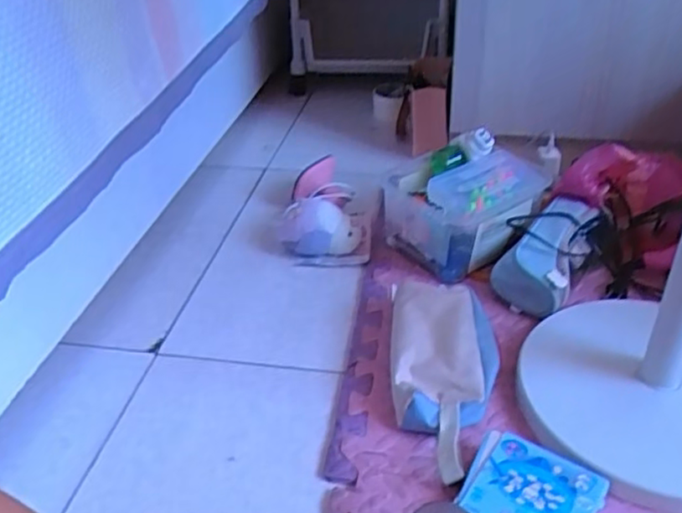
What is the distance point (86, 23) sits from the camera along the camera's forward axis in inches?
29.71

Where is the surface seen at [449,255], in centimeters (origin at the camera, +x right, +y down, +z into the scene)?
(14.6, -0.2, 89.5)

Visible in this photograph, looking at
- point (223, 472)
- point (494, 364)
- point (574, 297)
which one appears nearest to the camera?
point (223, 472)

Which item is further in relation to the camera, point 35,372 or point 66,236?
point 35,372

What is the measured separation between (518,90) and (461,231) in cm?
42.0

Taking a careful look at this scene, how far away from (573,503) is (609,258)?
45.3cm

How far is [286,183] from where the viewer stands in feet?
3.834

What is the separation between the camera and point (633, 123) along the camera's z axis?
1122mm

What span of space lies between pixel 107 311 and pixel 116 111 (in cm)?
28.6

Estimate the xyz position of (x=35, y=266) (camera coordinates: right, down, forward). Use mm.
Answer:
(-299, 10, 658)

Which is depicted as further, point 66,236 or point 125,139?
point 125,139

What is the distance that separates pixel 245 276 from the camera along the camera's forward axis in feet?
3.229

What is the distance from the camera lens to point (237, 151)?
1325mm

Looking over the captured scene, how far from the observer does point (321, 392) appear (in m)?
0.766

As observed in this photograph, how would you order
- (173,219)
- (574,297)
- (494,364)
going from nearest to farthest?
(494,364) < (574,297) < (173,219)

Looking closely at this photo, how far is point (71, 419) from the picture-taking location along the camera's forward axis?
755mm

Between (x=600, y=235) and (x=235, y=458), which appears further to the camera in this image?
(x=600, y=235)

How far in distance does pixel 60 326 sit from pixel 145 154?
24.0cm

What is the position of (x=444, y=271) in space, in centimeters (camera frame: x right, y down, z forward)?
(14.1, 2.0, 90.5)

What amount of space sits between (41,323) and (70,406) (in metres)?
0.103

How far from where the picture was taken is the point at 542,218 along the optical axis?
892 mm

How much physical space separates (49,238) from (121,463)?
0.798 feet

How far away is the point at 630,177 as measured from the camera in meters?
0.939
